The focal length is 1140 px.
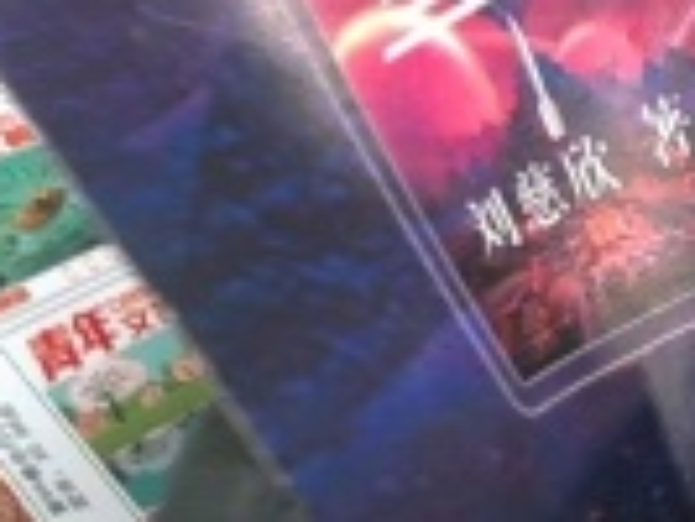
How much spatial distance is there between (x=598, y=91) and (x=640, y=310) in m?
0.021

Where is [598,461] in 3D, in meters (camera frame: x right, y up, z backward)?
(0.023, -0.019, -0.103)

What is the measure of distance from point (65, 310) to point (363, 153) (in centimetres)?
6.8

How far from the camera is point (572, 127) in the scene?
0.103 meters

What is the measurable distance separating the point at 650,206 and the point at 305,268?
0.123ft

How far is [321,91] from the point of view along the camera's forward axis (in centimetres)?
9.0

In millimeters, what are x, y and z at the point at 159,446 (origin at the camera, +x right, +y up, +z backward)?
(-23, -23, -137)

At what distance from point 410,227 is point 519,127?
0.047 feet

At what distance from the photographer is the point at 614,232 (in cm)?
10.6

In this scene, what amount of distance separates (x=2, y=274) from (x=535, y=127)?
79 mm

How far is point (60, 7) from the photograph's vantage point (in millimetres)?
80

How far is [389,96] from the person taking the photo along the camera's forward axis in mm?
94

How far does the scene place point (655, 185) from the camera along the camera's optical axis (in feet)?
0.356

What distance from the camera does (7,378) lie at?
0.139m

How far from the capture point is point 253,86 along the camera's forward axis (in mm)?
87

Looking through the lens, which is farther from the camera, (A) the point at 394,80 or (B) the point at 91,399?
(B) the point at 91,399

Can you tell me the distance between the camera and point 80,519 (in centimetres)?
12.9

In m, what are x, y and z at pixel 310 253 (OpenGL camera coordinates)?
(-0.003, 0.000, -0.090)

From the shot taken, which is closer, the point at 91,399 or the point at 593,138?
the point at 593,138

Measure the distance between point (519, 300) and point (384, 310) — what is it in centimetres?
1.4
